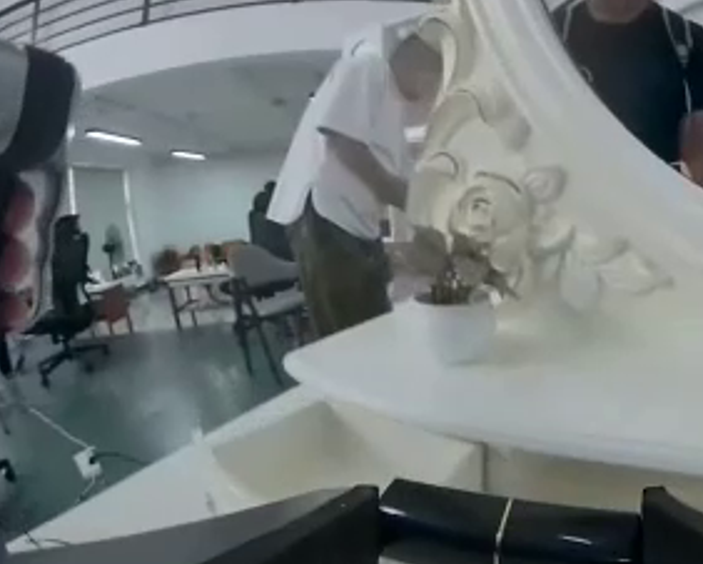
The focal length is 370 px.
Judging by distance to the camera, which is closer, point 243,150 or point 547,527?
point 547,527

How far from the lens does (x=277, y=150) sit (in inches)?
174.82

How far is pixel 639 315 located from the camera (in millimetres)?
216

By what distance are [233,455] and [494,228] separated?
0.784ft

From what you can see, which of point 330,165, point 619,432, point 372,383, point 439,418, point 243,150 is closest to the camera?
point 619,432

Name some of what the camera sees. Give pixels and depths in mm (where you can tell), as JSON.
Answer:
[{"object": "drawer", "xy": [238, 470]}, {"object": "short black makeup tube", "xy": [572, 545], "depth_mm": 68}, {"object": "small potted plant", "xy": [454, 310], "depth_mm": 237}]

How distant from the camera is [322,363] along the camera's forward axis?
306 millimetres

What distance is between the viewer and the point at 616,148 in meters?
0.201

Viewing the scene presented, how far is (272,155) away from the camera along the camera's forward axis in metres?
4.451

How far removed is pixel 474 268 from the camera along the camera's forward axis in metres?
0.237

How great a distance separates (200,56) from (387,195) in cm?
293.9

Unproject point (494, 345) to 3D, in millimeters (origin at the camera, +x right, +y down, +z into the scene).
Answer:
(106, 49, 271)

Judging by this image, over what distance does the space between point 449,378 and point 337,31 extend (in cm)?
362.1

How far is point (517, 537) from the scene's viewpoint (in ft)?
0.248

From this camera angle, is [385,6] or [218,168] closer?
[385,6]

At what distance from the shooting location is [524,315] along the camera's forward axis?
0.286 m

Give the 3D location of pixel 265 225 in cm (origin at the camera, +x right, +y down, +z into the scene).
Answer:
(-66.8, -42.6, 310.6)
